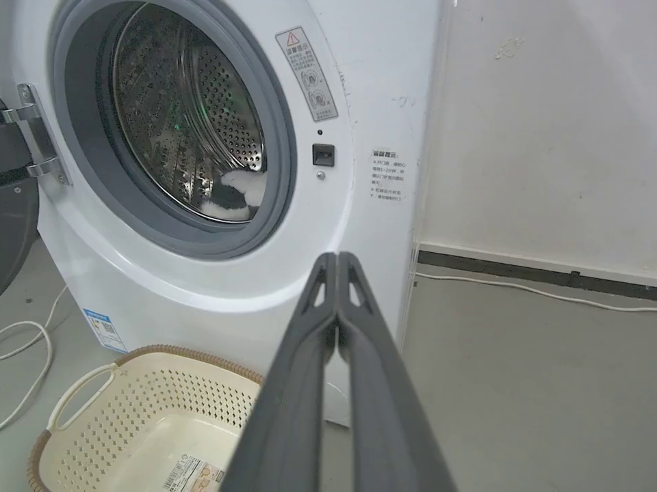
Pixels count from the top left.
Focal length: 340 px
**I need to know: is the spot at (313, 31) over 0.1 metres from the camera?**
Yep

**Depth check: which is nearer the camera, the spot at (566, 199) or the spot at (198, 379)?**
The spot at (198, 379)

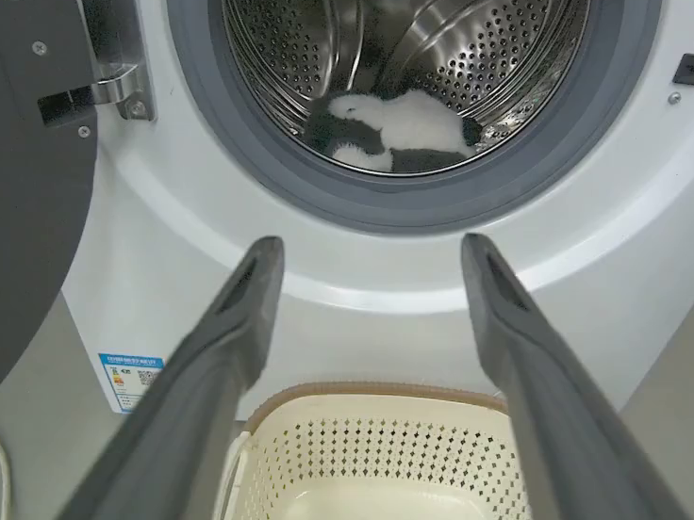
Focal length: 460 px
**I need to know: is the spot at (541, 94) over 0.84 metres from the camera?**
Nope

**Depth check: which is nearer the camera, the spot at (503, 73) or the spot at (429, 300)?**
The spot at (503, 73)

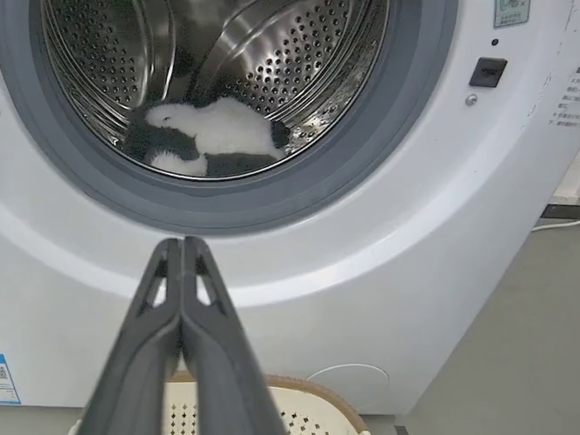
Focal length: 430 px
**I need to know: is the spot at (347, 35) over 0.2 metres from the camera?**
Yep

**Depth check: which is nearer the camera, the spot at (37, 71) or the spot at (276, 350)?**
The spot at (37, 71)

